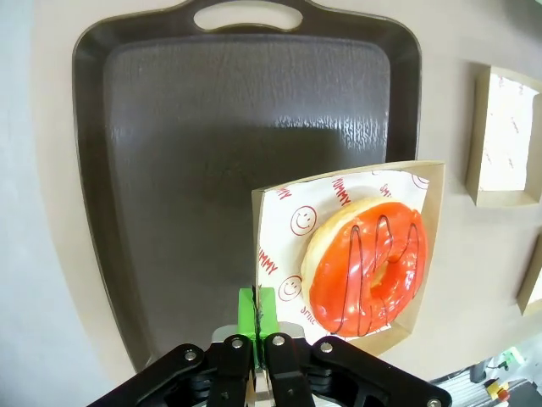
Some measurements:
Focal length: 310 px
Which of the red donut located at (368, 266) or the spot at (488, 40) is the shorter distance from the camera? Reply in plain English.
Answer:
For the red donut located at (368, 266) versus the spot at (488, 40), closer to the camera is the red donut located at (368, 266).
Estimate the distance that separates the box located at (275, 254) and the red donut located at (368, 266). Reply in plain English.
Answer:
Between the box located at (275, 254) and the red donut located at (368, 266), the distance is 4.9 cm.
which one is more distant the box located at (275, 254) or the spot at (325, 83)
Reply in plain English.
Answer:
Between the box located at (275, 254) and the spot at (325, 83), the more distant from the lens is the spot at (325, 83).
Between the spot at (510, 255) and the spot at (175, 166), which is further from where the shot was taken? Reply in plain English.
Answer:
As for the spot at (175, 166) and the spot at (510, 255), the farther away is the spot at (510, 255).
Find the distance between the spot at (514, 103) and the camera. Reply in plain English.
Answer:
The camera depth at the spot at (514, 103) is 26.1 cm.
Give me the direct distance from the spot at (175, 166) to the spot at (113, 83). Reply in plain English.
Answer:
The distance separating the spot at (175, 166) and the spot at (113, 83) is roughly 9.3 cm.
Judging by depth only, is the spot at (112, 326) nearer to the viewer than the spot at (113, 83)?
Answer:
No.
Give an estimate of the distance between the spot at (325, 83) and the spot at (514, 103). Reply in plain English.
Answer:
In the real scene, the spot at (325, 83) and the spot at (514, 103) are separated by 24.0 cm, point to point.
